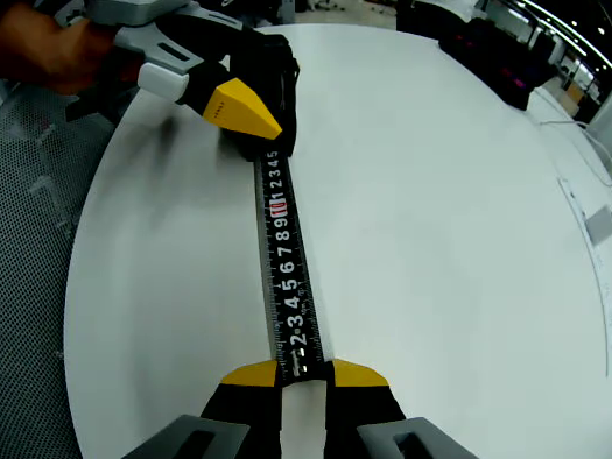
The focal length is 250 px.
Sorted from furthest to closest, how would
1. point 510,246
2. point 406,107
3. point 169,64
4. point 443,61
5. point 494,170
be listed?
point 443,61 → point 406,107 → point 494,170 → point 510,246 → point 169,64

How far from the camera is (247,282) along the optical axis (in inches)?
5.75

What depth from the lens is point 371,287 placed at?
144 mm

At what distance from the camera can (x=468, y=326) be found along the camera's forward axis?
5.12 inches

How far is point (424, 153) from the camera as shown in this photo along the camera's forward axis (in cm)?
19.6

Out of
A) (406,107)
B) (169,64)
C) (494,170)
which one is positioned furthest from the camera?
(406,107)

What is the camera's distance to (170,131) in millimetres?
219

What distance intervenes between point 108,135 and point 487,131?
1.564 feet

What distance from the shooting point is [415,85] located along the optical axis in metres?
0.256

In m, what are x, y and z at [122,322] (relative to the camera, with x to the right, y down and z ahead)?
(-0.128, 0.064, 0.129)

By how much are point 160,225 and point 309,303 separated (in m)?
0.128

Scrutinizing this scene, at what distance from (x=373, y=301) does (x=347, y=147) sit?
0.126m

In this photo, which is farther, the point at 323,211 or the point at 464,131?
the point at 464,131

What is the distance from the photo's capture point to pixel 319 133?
0.206 metres

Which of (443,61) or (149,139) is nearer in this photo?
(149,139)

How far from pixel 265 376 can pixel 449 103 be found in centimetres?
33.1

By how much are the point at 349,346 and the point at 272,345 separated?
0.144 ft

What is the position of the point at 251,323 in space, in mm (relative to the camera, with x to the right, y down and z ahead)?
(-32, 55, 134)

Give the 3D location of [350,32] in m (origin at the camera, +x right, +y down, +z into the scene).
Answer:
(0.086, -0.383, 0.360)

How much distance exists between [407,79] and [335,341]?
31.6 centimetres

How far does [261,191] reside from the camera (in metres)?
0.162

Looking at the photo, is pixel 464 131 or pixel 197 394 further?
pixel 464 131

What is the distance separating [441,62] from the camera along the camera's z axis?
312 mm
